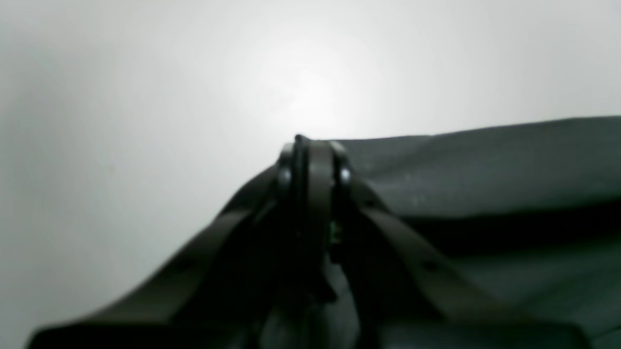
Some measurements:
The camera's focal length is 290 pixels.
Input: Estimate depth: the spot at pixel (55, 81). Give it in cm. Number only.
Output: 15.7
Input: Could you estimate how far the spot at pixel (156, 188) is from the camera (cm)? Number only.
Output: 15.5
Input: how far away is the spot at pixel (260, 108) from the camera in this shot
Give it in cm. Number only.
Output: 16.7
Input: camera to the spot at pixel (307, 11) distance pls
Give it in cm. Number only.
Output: 17.8
